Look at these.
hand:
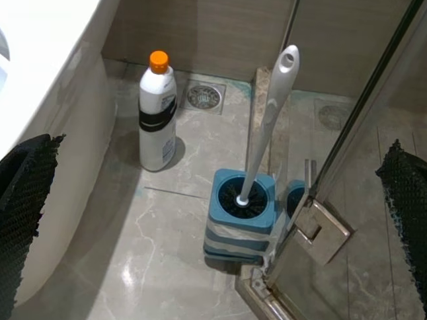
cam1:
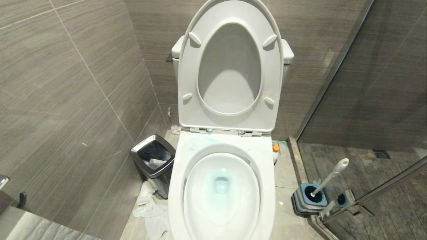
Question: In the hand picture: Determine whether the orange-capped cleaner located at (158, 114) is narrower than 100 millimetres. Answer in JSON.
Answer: {"result": true}

